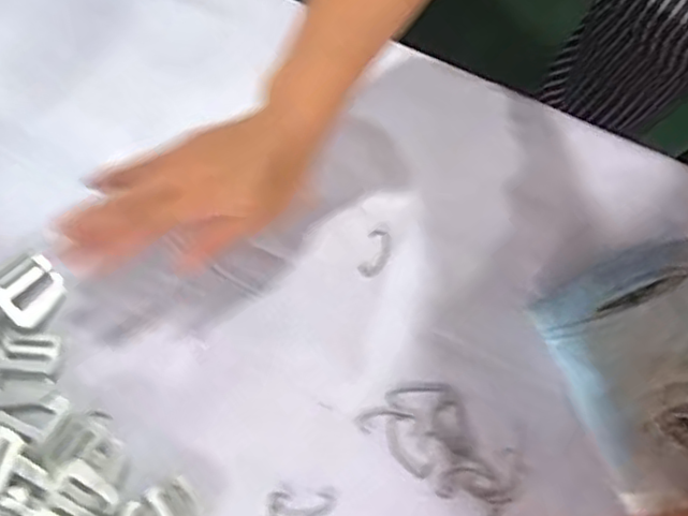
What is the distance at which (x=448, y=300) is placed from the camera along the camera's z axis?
0.441 m

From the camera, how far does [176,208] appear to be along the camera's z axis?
393 millimetres

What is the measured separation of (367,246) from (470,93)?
0.443 ft

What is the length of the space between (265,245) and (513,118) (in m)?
0.194

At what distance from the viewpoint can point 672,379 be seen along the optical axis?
39.8 cm

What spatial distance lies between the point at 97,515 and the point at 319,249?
203 millimetres

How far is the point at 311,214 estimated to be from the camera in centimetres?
45.3

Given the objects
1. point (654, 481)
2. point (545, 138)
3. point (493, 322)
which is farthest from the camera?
point (545, 138)

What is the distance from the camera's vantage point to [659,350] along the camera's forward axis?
1.319ft

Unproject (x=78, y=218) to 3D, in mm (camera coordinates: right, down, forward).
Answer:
(-154, -23, 396)

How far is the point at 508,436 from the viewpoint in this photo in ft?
1.367

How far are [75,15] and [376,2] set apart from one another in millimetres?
255

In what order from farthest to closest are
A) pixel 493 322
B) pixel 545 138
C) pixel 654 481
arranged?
pixel 545 138 > pixel 493 322 > pixel 654 481

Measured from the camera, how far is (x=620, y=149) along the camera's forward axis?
0.479 meters

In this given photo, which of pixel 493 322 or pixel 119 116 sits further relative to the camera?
pixel 119 116

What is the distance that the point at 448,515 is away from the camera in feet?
1.327

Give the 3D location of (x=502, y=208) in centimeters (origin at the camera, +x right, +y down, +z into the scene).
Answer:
(10.5, -3.3, 46.1)

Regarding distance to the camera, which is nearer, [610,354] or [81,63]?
[610,354]

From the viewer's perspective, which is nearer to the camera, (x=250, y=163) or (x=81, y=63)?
(x=250, y=163)

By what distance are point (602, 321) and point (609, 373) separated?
0.099 feet

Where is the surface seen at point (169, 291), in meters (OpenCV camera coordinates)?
(-0.113, 0.021, 0.445)

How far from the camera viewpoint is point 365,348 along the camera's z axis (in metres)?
0.432

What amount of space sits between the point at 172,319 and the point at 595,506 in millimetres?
273
